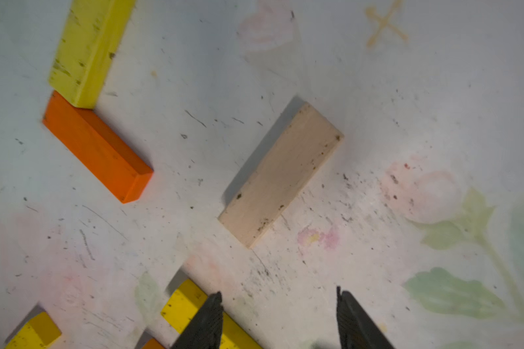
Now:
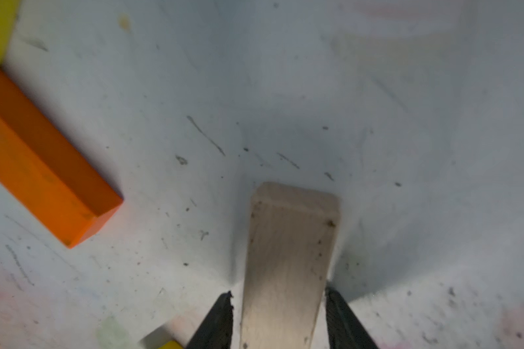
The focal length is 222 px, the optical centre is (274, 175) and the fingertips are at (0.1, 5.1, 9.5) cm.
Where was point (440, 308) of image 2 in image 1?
[343, 191]
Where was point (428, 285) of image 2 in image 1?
[330, 176]
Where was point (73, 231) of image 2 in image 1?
[126, 188]
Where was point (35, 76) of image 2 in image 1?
[109, 110]
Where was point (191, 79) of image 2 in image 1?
[186, 91]
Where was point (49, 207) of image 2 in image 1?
[114, 175]
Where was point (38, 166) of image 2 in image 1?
[111, 151]
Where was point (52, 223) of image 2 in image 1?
[115, 186]
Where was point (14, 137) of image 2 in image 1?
[100, 137]
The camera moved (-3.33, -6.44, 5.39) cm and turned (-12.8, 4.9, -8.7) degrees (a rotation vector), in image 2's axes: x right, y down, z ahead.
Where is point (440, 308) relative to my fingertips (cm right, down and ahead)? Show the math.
Match in image 1: (343, 191)
Lens distortion: small
Without the rotation = (343, 191) rotated by (12.8, -4.9, 8.7) degrees = (324, 150)
Disparity in y = 150 − 308 = -158 px
Pixels from centre = 150 − 175 = -25 px
Depth = (focal length × move down − pixels from centre × move ahead) / disparity = (222 × (-6.44) − (-25) × 5.39) / (-158) = (-1429.68 − (-134.75)) / (-158) = -1294.93 / (-158) = 8.2 cm
Right of the camera ≈ 6.2 cm
Down from the camera ≈ 4.6 cm
From the fingertips = (right, down, depth) − fingertips = (6.2, 4.6, 8.2) − (0.1, 5.1, 9.5) = (6.1, -0.5, -1.3) cm
Between the fingers? no
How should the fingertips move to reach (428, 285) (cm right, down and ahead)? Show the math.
Match in image 1: (330, 176)
Lens distortion: small
Without the rotation = (330, 176) rotated by (12.8, -4.9, 8.7) degrees = (314, 133)
Disparity in y = 133 − 285 = -152 px
Pixels from centre = 133 − 175 = -42 px
Depth = (focal length × move down − pixels from centre × move ahead) / disparity = (222 × (-6.44) − (-42) × 5.39) / (-152) = (-1429.68 − (-226.38)) / (-152) = -1203.3 / (-152) = 7.9 cm
Right of the camera ≈ 5.5 cm
Down from the camera ≈ 3.7 cm
From the fingertips = (right, down, depth) − fingertips = (5.5, 3.7, 7.9) − (0.1, 5.1, 9.5) = (5.4, -1.4, -1.6) cm
Between the fingers? no
